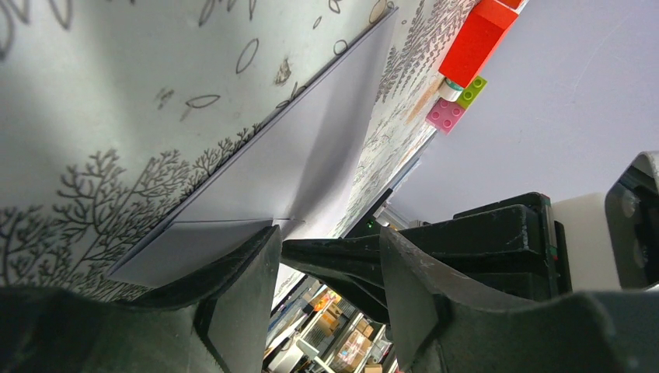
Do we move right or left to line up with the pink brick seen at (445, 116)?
Hmm, right.
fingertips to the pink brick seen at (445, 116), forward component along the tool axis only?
22.7 cm.
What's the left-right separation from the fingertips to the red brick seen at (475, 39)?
9.8 cm right.
